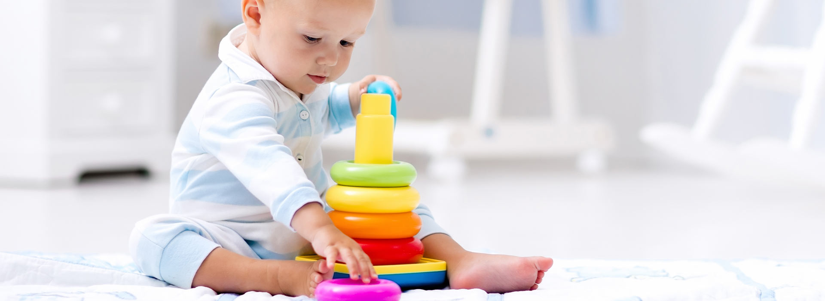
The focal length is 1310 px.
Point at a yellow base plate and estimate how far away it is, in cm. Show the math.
Position in the image: (389, 270)
Endpoints: (295, 258), (445, 268)
Size in pixels = √((445 - 295)² + (268 - 258)²) = 150 px
True size ≈ 16.5 cm
Depth = focal length · true size / size in pixels = 1310 · 16.5 / 150 = 144.1 cm
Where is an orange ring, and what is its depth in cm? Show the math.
Position in the image: (377, 224)
Endpoints: (332, 222), (420, 227)
Size in pixels = √((420 - 332)² + (227 - 222)²) = 88 px
True size ≈ 9.5 cm
Depth = focal length · true size / size in pixels = 1310 · 9.5 / 88 = 141.4 cm
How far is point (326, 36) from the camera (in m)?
1.452
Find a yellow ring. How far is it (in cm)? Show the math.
Position in the image: (373, 199)
Endpoints: (327, 198), (419, 200)
Size in pixels = √((419 - 327)² + (200 - 198)²) = 92 px
True size ≈ 10.0 cm
Depth = focal length · true size / size in pixels = 1310 · 10.0 / 92 = 142.4 cm
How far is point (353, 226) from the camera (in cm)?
141.9
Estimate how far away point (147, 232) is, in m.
1.466
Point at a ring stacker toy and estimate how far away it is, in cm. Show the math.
Position in the image: (380, 199)
Endpoints: (367, 87), (398, 284)
Size in pixels = √((398 - 367)² + (284 - 87)²) = 199 px
True size ≈ 21.9 cm
Depth = focal length · true size / size in pixels = 1310 · 21.9 / 199 = 144.2 cm
